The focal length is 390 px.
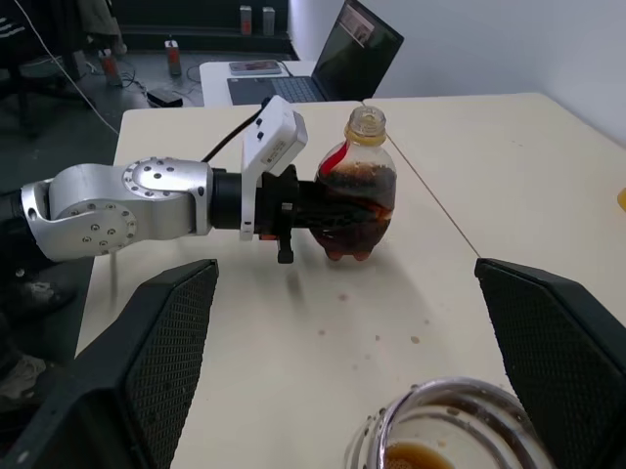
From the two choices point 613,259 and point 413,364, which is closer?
point 413,364

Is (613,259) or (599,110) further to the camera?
(599,110)

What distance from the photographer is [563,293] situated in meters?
0.073

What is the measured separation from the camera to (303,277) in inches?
14.20

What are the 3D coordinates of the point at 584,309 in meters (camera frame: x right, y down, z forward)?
(0.050, 0.014, 0.069)

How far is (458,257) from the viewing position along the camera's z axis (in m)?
0.396

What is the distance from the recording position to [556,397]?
0.071 meters

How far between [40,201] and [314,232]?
20.3cm

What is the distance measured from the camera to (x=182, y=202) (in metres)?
0.282

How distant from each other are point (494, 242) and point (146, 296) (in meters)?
0.414

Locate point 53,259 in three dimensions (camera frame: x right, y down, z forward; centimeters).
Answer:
(-17.9, 1.9, 26.6)

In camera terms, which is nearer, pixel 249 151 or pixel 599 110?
pixel 249 151

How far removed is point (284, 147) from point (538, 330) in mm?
210

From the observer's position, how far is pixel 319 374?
0.296 m

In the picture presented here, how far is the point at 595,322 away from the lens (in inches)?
2.59

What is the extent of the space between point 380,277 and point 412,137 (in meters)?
0.270

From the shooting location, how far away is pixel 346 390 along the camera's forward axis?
11.40 inches

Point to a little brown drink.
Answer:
(421, 455)
